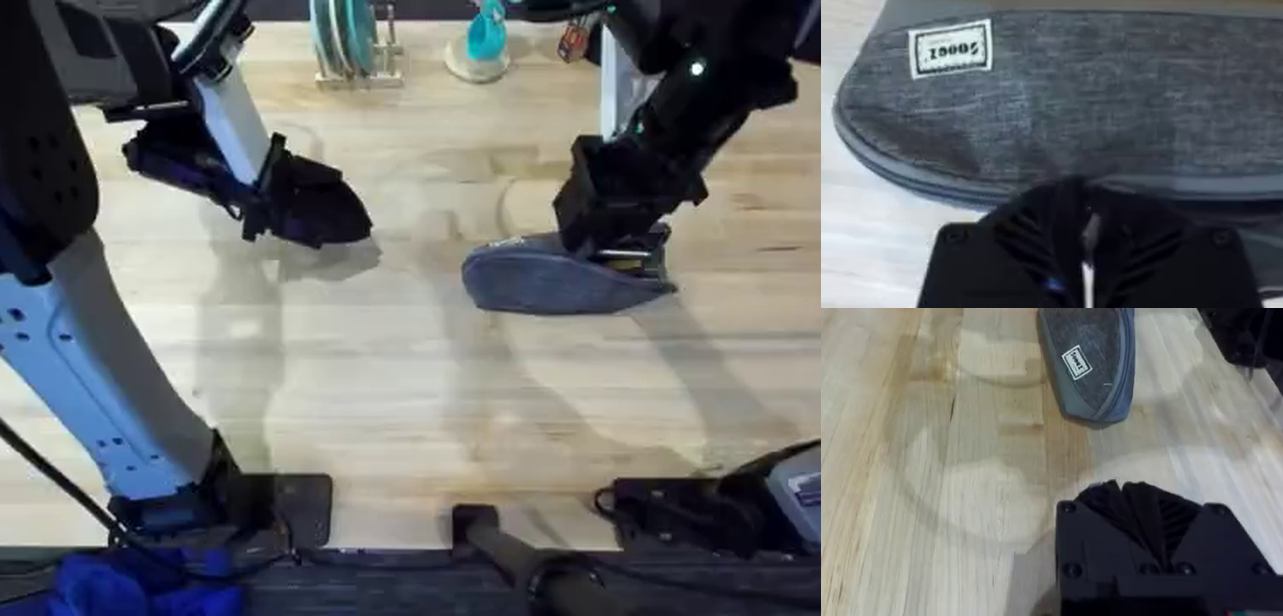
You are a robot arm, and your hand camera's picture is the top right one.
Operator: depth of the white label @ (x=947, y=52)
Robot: 22.2 centimetres.
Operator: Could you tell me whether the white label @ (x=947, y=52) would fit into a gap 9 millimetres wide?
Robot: No.
